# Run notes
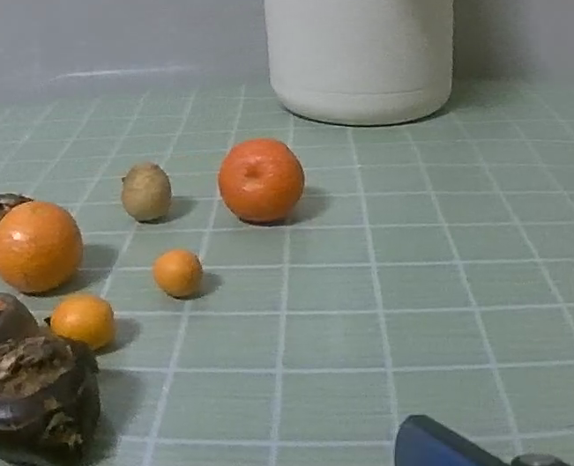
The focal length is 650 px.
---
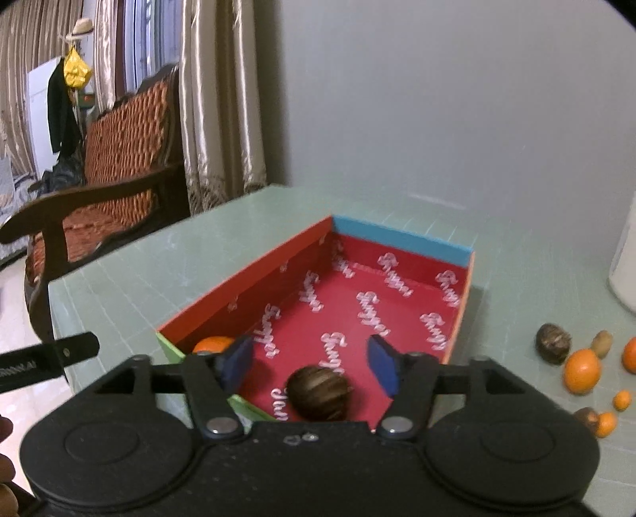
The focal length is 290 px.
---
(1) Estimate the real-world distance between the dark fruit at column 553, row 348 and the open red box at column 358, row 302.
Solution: about 0.192 m
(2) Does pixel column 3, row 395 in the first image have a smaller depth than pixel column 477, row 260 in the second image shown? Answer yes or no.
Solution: yes
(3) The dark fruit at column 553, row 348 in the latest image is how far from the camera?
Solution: about 0.183 m
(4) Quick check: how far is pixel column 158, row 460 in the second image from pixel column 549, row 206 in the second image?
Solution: about 0.533 m
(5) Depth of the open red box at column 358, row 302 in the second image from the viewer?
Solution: about 0.280 m
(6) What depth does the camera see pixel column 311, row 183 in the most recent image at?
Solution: about 0.662 m
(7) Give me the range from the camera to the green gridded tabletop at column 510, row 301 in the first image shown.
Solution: about 0.240 m
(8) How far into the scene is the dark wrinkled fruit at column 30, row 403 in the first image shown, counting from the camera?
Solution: about 0.164 m
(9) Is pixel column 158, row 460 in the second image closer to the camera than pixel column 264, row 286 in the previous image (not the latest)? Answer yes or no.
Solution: yes
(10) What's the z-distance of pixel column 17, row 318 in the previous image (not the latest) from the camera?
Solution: about 0.202 m
